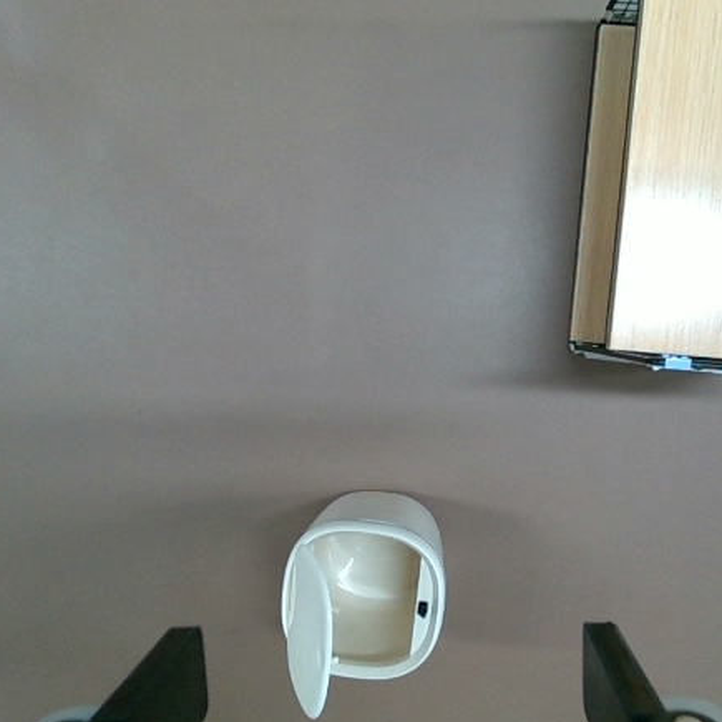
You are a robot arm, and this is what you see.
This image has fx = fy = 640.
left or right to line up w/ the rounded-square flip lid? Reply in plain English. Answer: Measured against the claw, the rounded-square flip lid lies left.
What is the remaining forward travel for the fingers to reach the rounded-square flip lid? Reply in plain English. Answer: In the gripper's forward direction, the gap from the tips to the rounded-square flip lid measures 29.1 cm.
